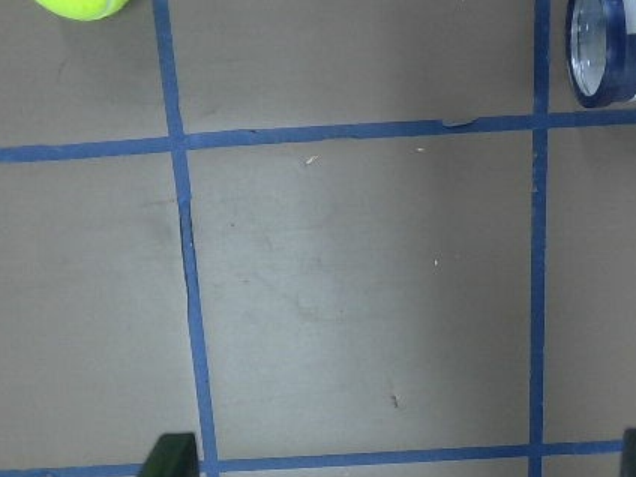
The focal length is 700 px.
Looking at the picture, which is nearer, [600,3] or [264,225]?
[600,3]

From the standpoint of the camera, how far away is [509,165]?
462 millimetres

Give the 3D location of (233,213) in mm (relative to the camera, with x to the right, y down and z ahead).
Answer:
(-57, -16, 478)

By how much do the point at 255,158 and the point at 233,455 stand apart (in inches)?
8.58

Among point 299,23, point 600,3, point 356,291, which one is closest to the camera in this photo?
point 600,3

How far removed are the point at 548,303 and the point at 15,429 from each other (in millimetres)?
393

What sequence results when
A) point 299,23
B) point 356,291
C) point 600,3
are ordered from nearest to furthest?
point 600,3
point 299,23
point 356,291

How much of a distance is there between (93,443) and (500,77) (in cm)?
38.4

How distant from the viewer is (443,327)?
0.486 m

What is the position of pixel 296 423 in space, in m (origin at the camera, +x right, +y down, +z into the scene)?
(-0.016, 0.135, 0.506)

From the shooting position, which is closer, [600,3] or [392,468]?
[600,3]

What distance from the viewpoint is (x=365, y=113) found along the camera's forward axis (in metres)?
0.460

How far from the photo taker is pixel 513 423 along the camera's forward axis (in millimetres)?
498

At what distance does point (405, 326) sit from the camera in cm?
48.7

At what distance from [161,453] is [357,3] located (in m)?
0.371

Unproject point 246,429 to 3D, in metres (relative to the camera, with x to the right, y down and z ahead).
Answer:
(-0.052, 0.139, 0.509)

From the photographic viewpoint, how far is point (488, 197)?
46.7 cm

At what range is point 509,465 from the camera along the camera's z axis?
19.87 inches

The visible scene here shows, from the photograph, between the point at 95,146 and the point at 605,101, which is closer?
the point at 605,101

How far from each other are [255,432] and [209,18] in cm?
28.6

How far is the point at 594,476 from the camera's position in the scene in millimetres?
503

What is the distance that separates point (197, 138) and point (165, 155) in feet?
0.078

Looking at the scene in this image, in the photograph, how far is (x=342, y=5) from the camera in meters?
0.448
